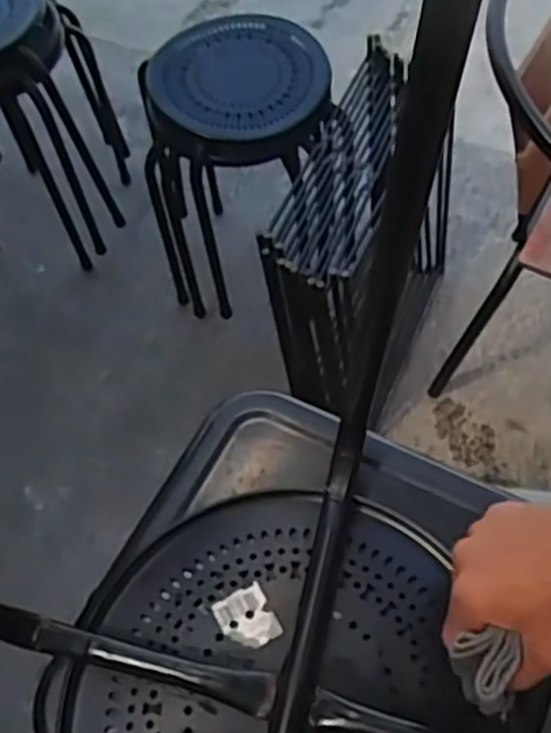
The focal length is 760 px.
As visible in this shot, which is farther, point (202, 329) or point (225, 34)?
point (202, 329)

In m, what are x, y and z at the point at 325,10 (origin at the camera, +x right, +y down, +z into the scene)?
(0.160, -1.144, 2.406)

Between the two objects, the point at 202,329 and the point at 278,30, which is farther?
the point at 202,329

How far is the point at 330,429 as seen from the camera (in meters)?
0.590

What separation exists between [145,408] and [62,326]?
0.288 metres

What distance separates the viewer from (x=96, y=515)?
135.1 cm

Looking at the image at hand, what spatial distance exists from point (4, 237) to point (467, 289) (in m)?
1.014

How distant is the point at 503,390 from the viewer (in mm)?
1433

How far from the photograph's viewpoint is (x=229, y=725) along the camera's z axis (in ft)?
1.554

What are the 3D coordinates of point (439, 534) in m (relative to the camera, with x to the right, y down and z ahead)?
(0.115, 0.118, 0.532)

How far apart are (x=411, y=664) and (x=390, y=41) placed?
2.151m

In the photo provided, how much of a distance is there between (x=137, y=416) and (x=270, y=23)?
0.739m

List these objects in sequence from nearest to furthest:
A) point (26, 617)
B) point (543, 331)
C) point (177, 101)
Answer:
1. point (26, 617)
2. point (177, 101)
3. point (543, 331)

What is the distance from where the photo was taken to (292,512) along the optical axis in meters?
0.547

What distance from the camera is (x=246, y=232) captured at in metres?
1.744

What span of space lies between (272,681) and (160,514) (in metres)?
0.147

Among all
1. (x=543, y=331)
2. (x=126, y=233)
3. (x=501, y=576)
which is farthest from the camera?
(x=126, y=233)

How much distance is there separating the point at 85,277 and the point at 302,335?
0.667 metres

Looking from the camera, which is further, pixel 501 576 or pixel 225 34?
pixel 225 34

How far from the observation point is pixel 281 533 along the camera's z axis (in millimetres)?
540

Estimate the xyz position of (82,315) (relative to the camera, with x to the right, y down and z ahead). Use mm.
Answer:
(-405, -108, 1603)

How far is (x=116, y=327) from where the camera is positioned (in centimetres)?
158.1

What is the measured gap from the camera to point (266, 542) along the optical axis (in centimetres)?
53.7
